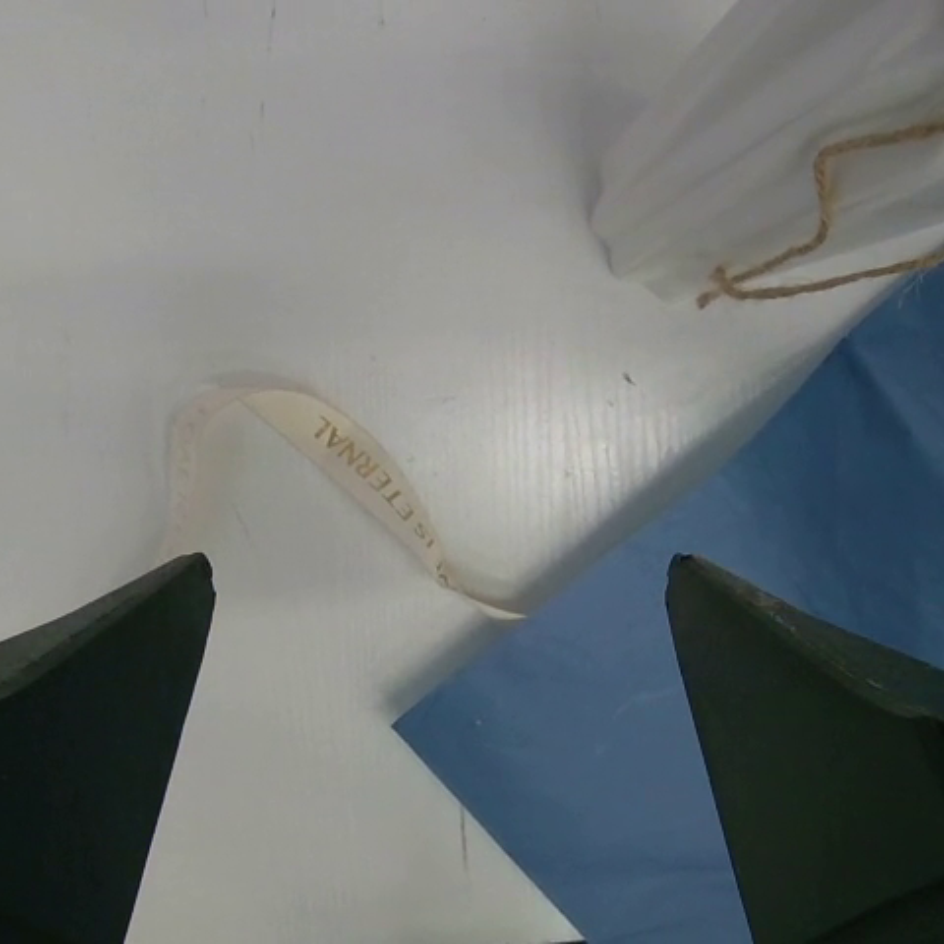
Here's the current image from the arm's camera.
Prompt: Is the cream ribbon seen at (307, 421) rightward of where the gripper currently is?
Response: no

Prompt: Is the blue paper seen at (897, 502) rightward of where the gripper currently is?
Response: yes

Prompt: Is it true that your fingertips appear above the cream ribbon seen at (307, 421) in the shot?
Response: no

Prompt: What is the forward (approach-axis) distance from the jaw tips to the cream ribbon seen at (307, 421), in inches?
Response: 6 inches

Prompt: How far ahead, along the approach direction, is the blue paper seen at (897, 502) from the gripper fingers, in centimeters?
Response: 14 centimeters

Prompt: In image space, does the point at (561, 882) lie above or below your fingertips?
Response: below

